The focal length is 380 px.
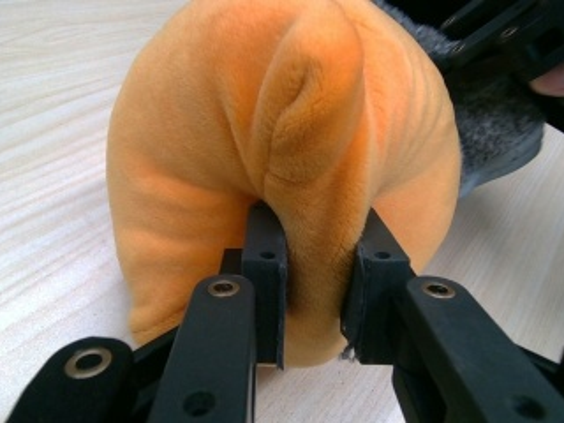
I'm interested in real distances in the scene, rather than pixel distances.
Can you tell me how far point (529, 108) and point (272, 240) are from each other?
0.15m

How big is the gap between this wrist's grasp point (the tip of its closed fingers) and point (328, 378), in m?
0.07

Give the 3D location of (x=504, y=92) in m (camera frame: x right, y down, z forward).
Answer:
(0.096, -0.051, 0.165)

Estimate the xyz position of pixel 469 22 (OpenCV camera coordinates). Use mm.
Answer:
(86, -87, 175)

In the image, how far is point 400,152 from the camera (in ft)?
0.29

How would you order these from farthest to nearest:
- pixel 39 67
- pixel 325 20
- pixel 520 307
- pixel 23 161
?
pixel 39 67 > pixel 520 307 > pixel 23 161 > pixel 325 20

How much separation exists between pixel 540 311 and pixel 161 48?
223mm

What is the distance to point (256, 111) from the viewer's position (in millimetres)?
75

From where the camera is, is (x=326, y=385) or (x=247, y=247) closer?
(x=247, y=247)

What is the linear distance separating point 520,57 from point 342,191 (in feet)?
0.32

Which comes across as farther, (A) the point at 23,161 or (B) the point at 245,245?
(A) the point at 23,161

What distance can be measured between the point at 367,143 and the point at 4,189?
167mm

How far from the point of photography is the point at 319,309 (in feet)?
0.29

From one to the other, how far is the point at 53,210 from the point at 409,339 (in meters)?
0.16

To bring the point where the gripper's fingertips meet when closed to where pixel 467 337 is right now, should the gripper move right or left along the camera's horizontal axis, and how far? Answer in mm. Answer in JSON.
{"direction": "right", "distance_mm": 20}

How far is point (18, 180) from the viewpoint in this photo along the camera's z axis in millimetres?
171

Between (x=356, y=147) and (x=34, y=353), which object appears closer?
(x=356, y=147)

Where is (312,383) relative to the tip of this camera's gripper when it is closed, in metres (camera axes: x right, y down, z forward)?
(0.004, 0.060, 0.036)

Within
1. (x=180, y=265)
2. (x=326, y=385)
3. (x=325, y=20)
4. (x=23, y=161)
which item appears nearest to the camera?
(x=325, y=20)

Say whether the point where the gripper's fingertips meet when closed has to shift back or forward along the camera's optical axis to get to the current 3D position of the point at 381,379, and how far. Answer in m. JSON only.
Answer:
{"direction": "forward", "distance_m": 0.044}

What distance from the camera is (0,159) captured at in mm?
176

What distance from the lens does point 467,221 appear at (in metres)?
0.24

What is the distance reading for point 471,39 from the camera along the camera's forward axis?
0.15 m

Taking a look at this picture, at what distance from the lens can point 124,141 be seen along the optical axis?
0.10 meters

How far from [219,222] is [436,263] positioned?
151 millimetres

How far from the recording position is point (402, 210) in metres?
0.10

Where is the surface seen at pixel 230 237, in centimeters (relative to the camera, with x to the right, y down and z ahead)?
(-1.3, 0.7, 9.9)
